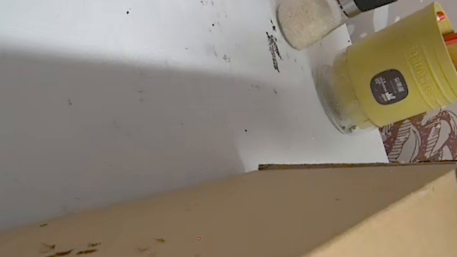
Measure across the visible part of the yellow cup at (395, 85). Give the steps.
Real size ≈ 10.2 cm
Edge pixels: (375, 33), (408, 116)
Apparent size = sqrt((408 - 375)^2 + (116 - 33)^2) = 89 px
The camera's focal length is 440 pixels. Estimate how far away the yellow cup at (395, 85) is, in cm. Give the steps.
Depth = focal length * real size / apparent size = 440 * 10.2 / 89 = 50.4 cm
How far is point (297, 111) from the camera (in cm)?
52.1
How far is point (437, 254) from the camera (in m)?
0.21
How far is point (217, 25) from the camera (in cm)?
44.7
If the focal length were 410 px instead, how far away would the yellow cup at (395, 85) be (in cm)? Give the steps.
Depth = focal length * real size / apparent size = 410 * 10.2 / 89 = 47.0 cm
